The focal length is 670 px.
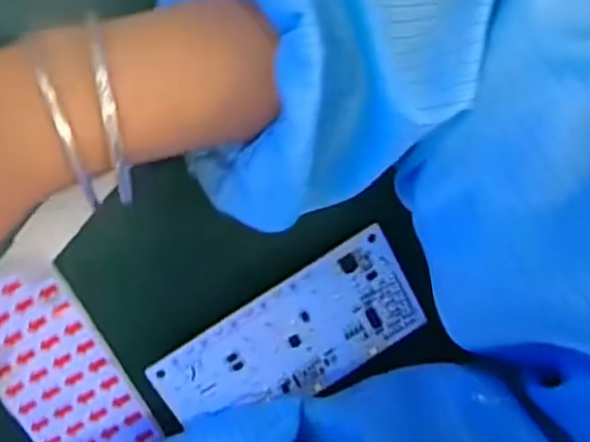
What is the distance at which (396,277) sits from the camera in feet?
0.99

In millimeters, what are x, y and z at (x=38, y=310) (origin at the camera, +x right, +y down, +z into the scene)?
(-112, 39, 279)

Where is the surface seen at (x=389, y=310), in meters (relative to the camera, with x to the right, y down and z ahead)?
(0.039, 0.039, 0.304)

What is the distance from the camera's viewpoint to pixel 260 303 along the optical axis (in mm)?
282

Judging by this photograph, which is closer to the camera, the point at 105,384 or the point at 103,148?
the point at 103,148

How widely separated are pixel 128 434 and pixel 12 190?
0.546 feet

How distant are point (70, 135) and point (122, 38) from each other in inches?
1.37

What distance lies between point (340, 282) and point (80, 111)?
0.15 m

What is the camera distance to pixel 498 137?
8.87 inches

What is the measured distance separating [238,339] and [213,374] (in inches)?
0.75

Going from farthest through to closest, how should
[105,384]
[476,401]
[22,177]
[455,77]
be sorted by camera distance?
[105,384], [476,401], [455,77], [22,177]

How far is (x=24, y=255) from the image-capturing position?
270mm

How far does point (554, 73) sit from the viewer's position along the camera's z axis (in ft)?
0.72

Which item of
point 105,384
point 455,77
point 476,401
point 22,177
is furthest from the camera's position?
point 105,384

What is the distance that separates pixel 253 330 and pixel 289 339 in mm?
18

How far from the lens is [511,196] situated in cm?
22.6

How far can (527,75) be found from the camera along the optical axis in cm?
21.9

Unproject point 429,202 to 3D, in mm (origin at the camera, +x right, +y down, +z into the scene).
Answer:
(46, -7, 244)

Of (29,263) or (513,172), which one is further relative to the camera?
(29,263)

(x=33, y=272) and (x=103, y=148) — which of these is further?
(x=33, y=272)

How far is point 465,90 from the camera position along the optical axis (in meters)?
0.21

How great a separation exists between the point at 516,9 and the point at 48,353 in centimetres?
22.5

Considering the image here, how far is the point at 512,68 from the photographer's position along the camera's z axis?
0.22 metres
